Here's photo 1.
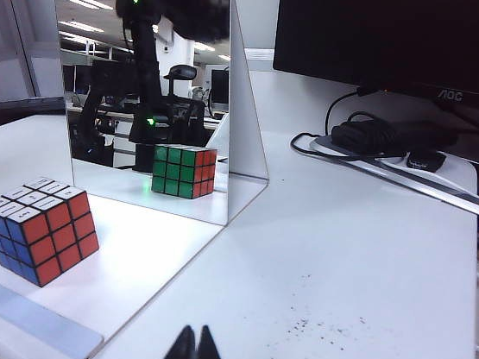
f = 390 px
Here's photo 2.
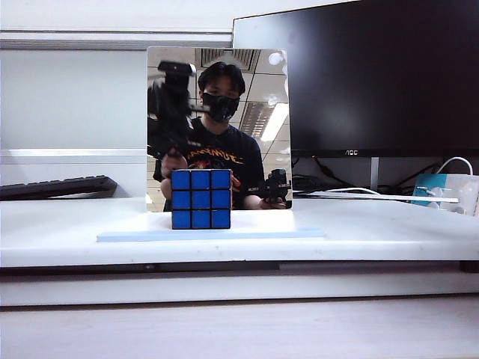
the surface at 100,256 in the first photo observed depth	32.7 cm
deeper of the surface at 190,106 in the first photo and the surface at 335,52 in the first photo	the surface at 335,52 in the first photo
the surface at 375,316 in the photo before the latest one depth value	25.9 cm
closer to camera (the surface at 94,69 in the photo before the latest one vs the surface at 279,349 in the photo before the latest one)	the surface at 279,349 in the photo before the latest one
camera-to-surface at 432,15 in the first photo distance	41.1 cm
